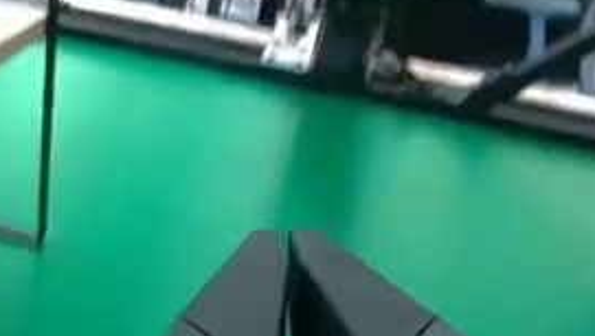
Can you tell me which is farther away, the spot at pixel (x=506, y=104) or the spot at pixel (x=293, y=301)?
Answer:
the spot at pixel (x=506, y=104)
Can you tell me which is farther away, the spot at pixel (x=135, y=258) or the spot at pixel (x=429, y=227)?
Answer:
the spot at pixel (x=429, y=227)
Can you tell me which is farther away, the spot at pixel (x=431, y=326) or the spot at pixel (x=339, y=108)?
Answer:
the spot at pixel (x=339, y=108)
